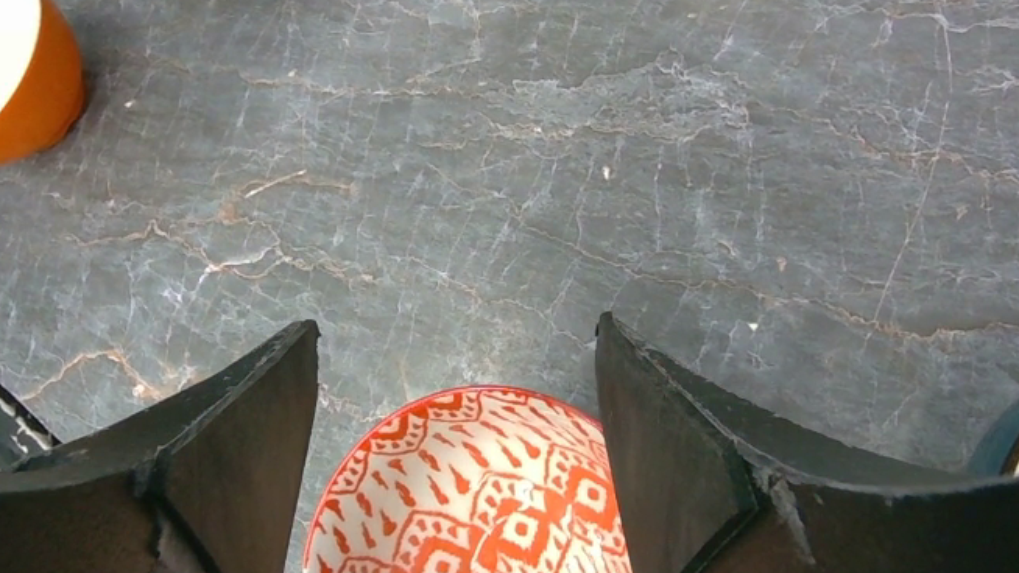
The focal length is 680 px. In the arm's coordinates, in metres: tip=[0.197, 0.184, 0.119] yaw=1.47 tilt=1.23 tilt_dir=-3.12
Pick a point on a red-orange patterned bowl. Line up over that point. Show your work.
Red-orange patterned bowl: pixel (468, 522)
Spot straight below the gripper: (558, 393)
Gap right in the image ~ -0.022 m
Gap up in the image ~ -0.043 m
Image right, in the arm's axes = (cos(yaw), sin(yaw)) = (cos(1.47), sin(1.47)) = (0.101, 0.995)
Image up, in the arm's axes = (-sin(yaw), cos(yaw)) = (-0.995, 0.101)
Move = gap right * image right + gap up * image up = -0.022 * (0.101, 0.995) + (-0.043) * (-0.995, 0.101) = (0.041, -0.026) m
Goal = tip + move = (0.197, 0.184) + (0.041, -0.026) = (0.238, 0.158) m
Length of the move = sqrt(0.041**2 + (-0.026)**2) = 0.049 m
Lined up already (within 0.02 m)? 0.049 >= 0.02, so no
